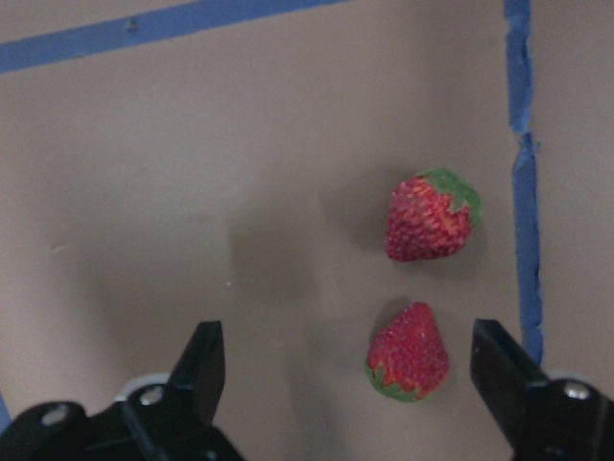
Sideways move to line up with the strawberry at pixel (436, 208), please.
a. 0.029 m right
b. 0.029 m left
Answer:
a
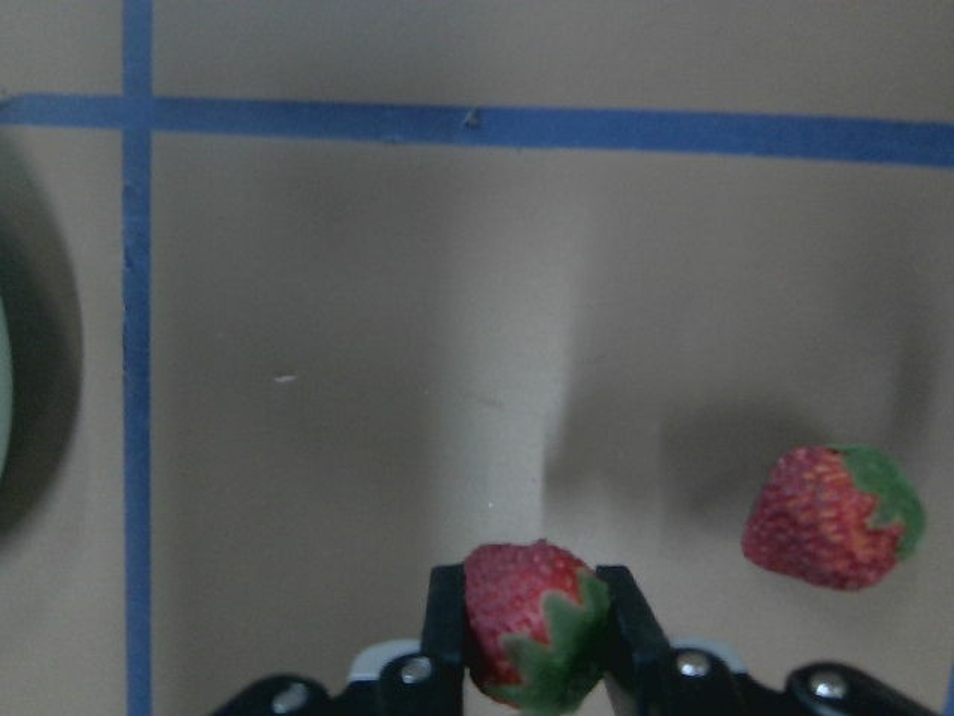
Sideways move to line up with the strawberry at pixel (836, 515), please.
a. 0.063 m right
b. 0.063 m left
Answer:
a
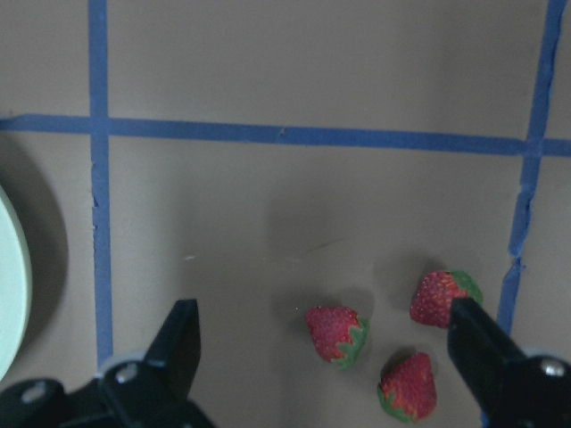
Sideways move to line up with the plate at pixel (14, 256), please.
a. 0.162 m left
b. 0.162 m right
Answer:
a
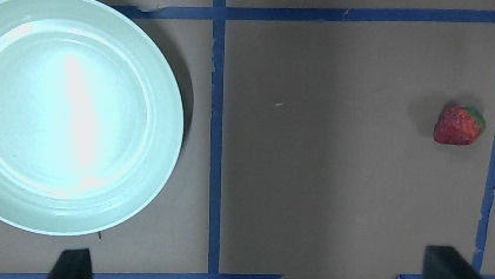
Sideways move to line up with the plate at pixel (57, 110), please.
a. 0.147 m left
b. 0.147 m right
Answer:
a
